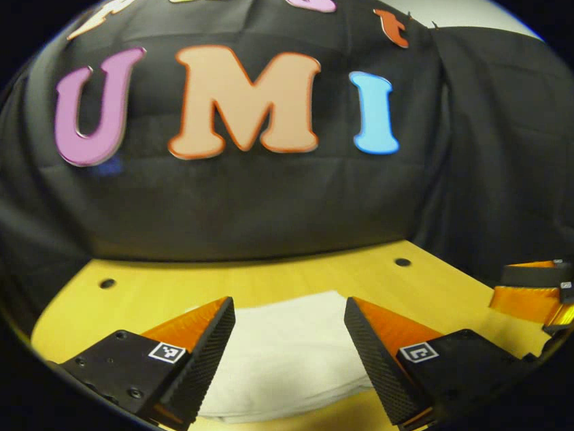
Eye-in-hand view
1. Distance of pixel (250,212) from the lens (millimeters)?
510 mm
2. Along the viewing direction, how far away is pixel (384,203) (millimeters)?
617 mm
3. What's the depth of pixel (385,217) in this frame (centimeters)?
63.7 cm
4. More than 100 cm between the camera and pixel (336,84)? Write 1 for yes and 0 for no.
0
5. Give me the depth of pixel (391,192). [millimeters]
613 mm
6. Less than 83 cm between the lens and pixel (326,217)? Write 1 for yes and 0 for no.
1
